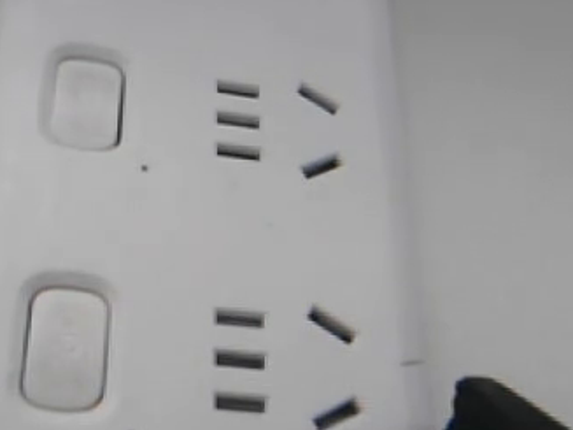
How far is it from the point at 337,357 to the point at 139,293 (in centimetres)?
2.9

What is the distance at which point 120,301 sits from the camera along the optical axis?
0.12 m

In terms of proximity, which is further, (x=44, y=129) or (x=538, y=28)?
(x=538, y=28)

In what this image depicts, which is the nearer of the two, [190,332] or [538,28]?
[190,332]

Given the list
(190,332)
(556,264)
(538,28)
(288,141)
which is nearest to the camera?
(190,332)

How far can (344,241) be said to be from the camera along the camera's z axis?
13.2 centimetres

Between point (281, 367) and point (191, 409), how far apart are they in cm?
1.4

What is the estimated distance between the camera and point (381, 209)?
138 millimetres

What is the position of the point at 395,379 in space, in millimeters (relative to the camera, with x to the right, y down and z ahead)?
(15, 23, 124)

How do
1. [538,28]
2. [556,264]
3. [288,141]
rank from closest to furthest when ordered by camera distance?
1. [288,141]
2. [556,264]
3. [538,28]

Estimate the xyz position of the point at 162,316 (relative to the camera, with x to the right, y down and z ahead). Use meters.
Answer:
(-0.017, 0.014, 0.117)

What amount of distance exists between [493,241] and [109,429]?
0.11 m

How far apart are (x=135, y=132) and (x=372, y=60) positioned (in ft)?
0.15

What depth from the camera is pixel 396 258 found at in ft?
0.44

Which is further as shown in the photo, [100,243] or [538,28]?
[538,28]

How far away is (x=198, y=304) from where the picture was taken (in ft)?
0.39

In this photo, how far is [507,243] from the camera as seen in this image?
191mm

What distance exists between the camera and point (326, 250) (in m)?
0.13

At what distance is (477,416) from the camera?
0.381ft

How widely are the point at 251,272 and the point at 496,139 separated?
9.9 cm

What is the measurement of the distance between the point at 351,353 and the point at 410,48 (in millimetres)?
107

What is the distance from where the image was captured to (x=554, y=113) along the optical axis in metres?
0.21

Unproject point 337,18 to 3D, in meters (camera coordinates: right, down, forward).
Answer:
(0.009, -0.034, 0.155)
